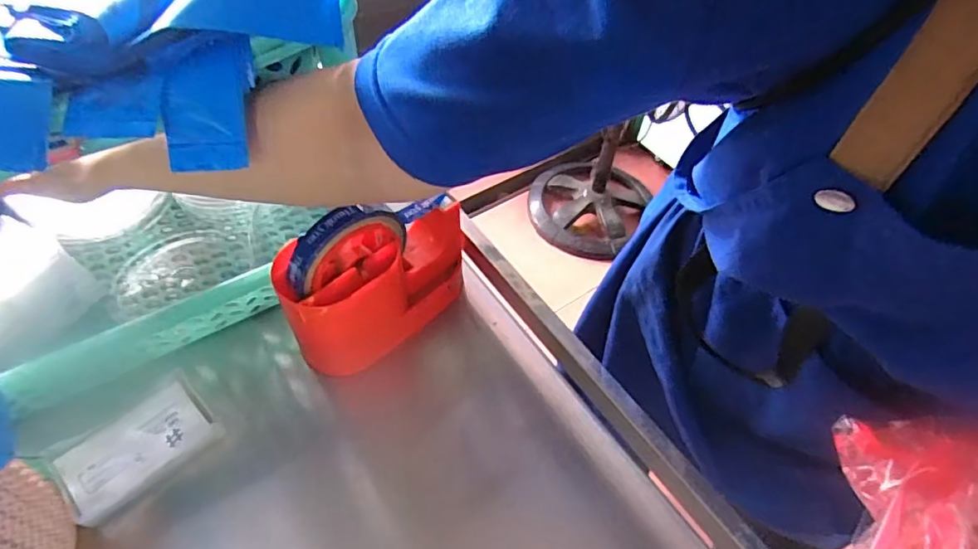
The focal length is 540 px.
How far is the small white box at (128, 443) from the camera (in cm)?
38.3
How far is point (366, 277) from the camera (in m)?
0.382
